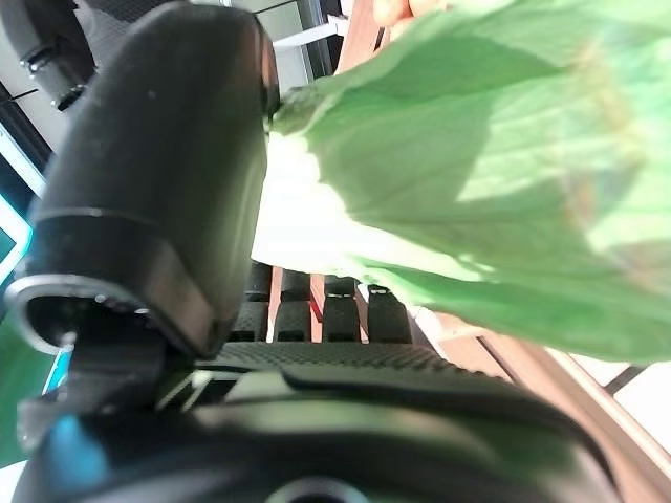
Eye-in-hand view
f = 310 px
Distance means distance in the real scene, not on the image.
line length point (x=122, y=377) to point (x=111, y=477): 1cm
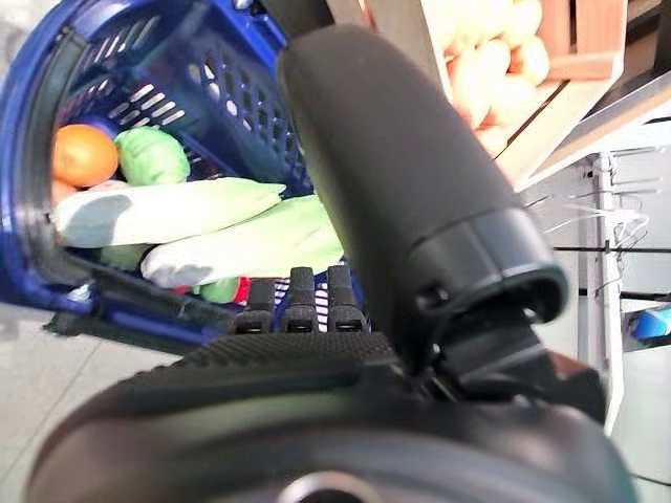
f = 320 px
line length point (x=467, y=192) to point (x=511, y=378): 3cm
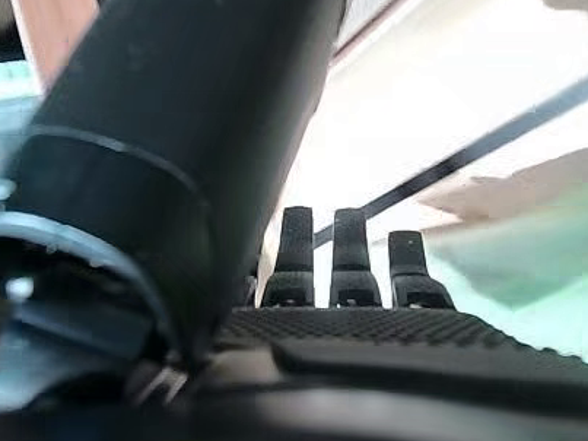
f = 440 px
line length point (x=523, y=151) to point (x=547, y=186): 2cm
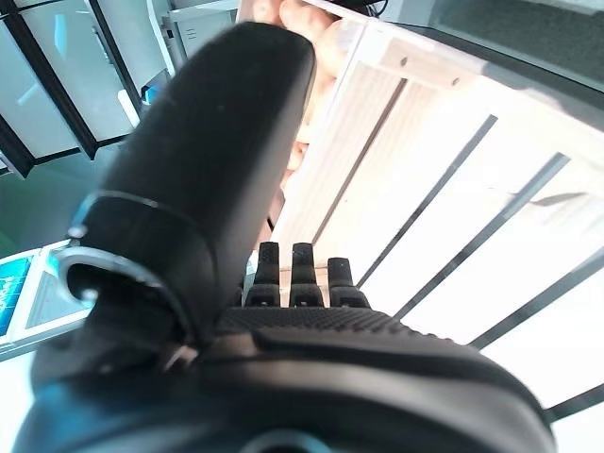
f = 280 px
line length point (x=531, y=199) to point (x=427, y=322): 17cm
